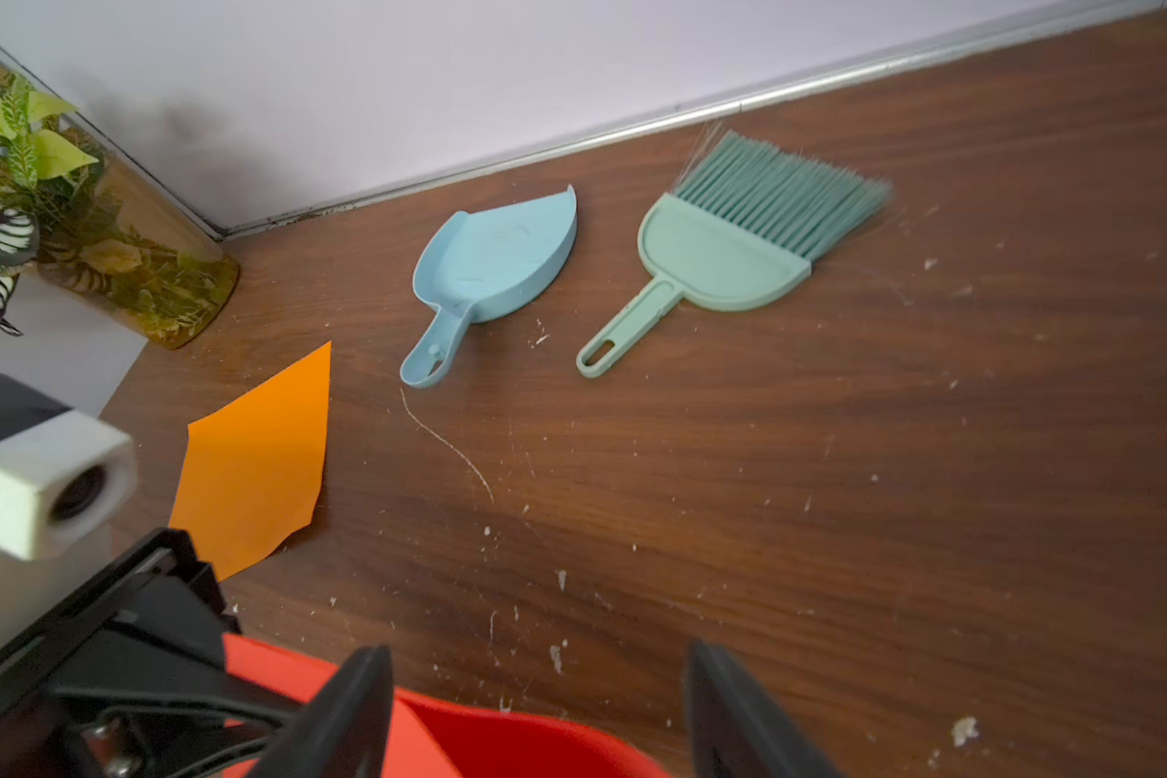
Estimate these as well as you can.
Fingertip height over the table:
0.16m.
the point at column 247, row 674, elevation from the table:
0.12m.
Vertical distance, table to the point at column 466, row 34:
0.12m.
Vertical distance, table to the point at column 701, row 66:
0.04m.
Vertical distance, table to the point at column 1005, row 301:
0.00m.
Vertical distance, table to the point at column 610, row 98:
0.03m.
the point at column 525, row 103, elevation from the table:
0.05m.
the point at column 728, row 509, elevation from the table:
0.00m.
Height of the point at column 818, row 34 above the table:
0.03m.
